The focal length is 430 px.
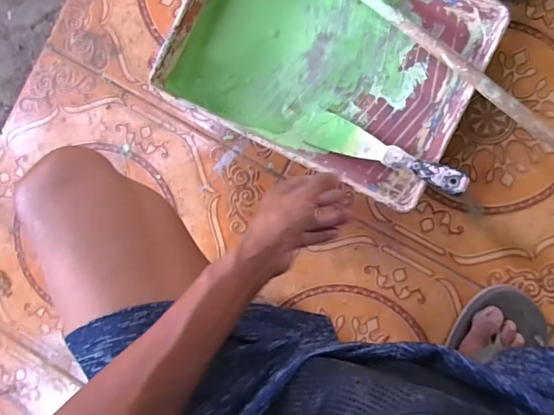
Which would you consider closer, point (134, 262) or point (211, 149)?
point (134, 262)

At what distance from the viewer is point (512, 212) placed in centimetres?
54.6

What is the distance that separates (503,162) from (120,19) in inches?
22.49

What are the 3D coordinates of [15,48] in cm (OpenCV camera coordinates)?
(-40.0, -25.0, 67.5)

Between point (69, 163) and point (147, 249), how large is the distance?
106 millimetres

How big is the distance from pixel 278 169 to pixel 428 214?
0.21 meters

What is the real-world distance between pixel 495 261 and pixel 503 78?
0.784ft

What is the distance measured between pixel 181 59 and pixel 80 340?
0.36 metres

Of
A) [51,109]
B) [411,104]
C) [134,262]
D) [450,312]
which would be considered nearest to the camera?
[134,262]

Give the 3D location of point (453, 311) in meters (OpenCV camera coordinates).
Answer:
(0.234, 0.132, 0.577)

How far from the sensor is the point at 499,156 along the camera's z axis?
54.2 cm

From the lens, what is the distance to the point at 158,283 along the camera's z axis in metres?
0.40

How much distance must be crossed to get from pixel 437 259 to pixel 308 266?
17.3 centimetres

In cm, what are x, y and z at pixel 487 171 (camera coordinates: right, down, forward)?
(27.7, -5.0, 54.7)

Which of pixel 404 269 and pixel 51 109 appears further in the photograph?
pixel 51 109

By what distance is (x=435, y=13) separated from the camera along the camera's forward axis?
498mm

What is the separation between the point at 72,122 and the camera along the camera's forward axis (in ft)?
2.15

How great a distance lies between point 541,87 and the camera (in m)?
0.52

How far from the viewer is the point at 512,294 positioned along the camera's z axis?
0.54m

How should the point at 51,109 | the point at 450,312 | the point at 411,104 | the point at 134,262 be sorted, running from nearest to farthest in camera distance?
the point at 134,262, the point at 411,104, the point at 450,312, the point at 51,109

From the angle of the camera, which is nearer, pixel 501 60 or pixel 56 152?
pixel 56 152

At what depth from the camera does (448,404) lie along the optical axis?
0.32 meters

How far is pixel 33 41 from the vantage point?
0.67 metres
